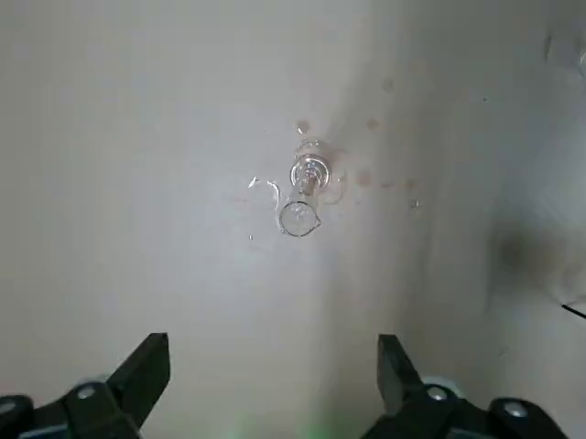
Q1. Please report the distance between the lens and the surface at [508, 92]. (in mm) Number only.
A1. 466

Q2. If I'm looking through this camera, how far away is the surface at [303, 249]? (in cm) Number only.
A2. 55.1

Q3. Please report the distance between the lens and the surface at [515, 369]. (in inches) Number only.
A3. 22.8

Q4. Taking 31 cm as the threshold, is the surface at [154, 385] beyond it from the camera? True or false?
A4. false

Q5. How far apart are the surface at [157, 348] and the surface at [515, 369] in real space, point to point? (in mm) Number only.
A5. 642

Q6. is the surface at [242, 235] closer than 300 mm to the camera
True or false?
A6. false

